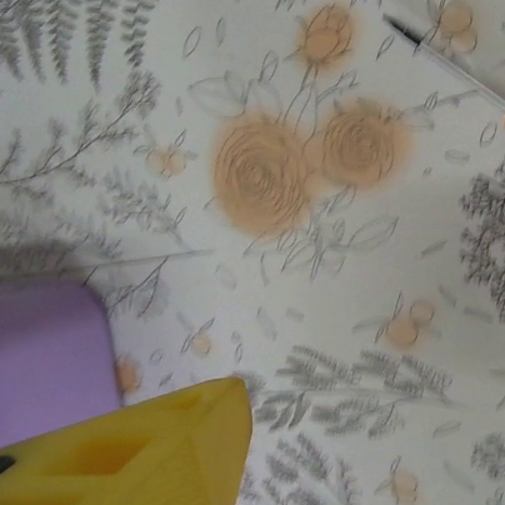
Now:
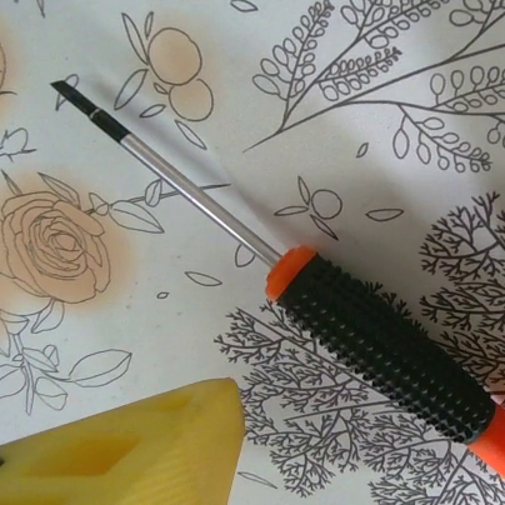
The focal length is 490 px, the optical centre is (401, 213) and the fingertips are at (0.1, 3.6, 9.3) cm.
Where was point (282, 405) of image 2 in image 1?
[504, 244]
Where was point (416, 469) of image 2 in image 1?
out of view
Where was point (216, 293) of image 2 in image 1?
[464, 165]
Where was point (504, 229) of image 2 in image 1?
out of view
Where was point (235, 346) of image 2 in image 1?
[474, 202]
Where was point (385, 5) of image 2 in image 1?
out of view
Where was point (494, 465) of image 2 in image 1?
out of view
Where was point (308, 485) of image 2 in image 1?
out of view
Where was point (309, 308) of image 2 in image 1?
out of view
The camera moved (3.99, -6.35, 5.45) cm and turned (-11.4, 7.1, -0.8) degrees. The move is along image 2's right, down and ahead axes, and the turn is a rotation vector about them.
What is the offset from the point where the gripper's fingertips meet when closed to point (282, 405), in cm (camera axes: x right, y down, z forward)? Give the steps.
Same point in image 1: (504, 244)
Lens distortion: small
Corrected for the turn = (504, 244) rotated by (11.4, -7.1, 0.8) degrees = (442, 147)
Parallax in y = 147 - 405 = -258 px
Pixels from centre = 147 - 213 = -66 px
Depth = (focal length × move down - pixels from centre × move ahead) / parallax = (490 × (-6.35) - (-66) × 5.45) / (-258) = (-3111.5 - (-359.7)) / (-258) = -2751.8 / (-258) = 10.7 cm
Right of the camera = (x - centre x) × depth / focal length = (282 - 401) × 10.7 / 490 = -2.6 cm
Down from the camera = (y - centre y) × depth / focal length = (405 - 213) × 10.7 / 490 = 4.2 cm
From the fingertips = (right, down, depth) - fingertips = (-2.6, 4.2, 10.7) - (0.1, 3.6, 9.3) = (-2.7, 0.6, 1.4) cm
Between the fingers? maybe
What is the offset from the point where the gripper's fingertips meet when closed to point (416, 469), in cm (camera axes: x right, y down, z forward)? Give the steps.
Same point in image 1: out of view, so can't triangulate
Depth ≈ 10.6 cm
Right of the camera = (x - centre x) × depth / focal length = (416 - 401) × 10.6 / 490 = 0.3 cm
Down from the camera = (y - centre y) × depth / focal length = (469 - 213) × 10.6 / 490 = 5.5 cm
From the fingertips = (right, down, depth) - fingertips = (0.3, 5.5, 10.6) - (0.1, 3.6, 9.3) = (0.2, 1.9, 1.3) cm
Between the fingers? no
